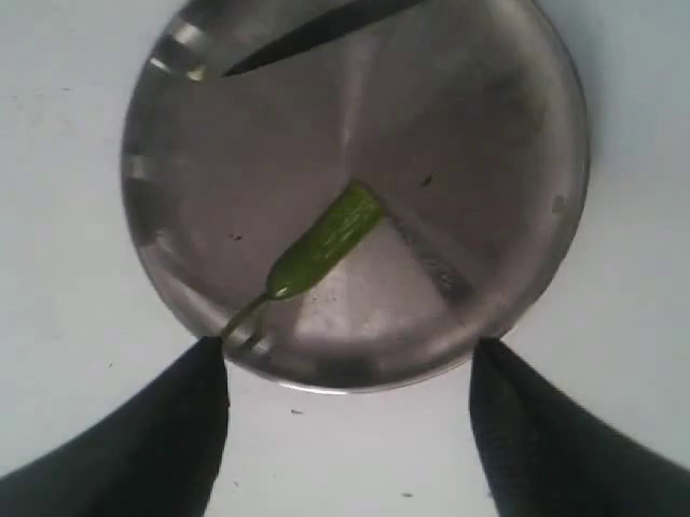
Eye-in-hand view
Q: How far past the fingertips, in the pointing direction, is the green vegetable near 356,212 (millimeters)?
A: 170mm.
